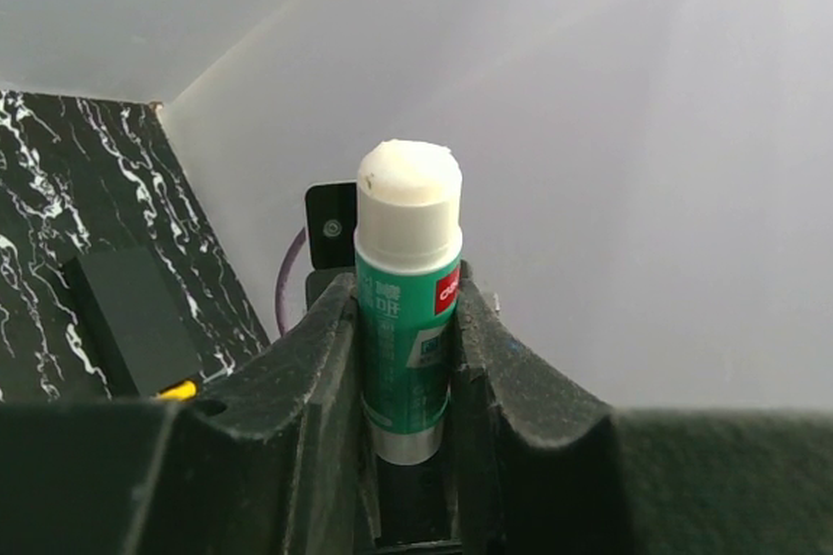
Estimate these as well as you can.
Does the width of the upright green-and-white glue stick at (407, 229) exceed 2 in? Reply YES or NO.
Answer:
NO
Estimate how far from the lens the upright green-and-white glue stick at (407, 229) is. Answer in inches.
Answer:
4.2 in
